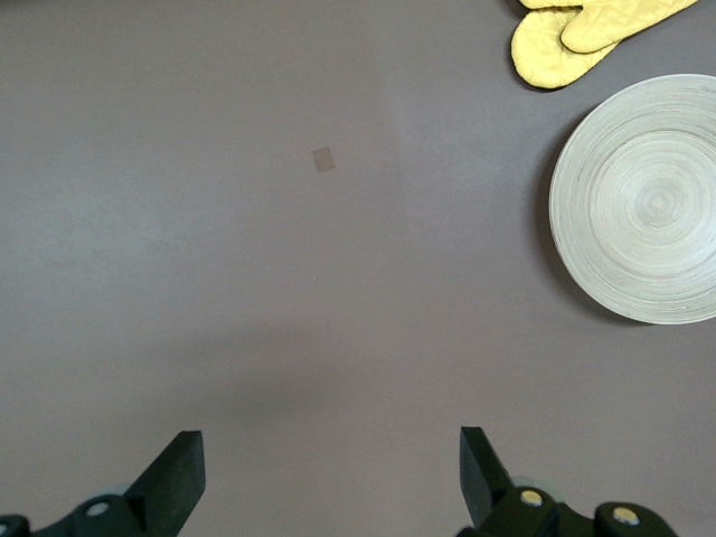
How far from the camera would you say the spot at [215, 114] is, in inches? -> Depth: 22.4 inches.
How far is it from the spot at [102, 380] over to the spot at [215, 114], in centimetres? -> Around 40.4 centimetres, point to point.
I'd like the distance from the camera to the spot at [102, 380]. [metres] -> Maybe 0.609 metres.
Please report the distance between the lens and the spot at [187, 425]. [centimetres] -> Its depth is about 60.9 centimetres.
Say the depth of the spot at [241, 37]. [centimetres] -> Approximately 55.8 centimetres.
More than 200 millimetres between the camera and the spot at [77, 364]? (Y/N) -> Y
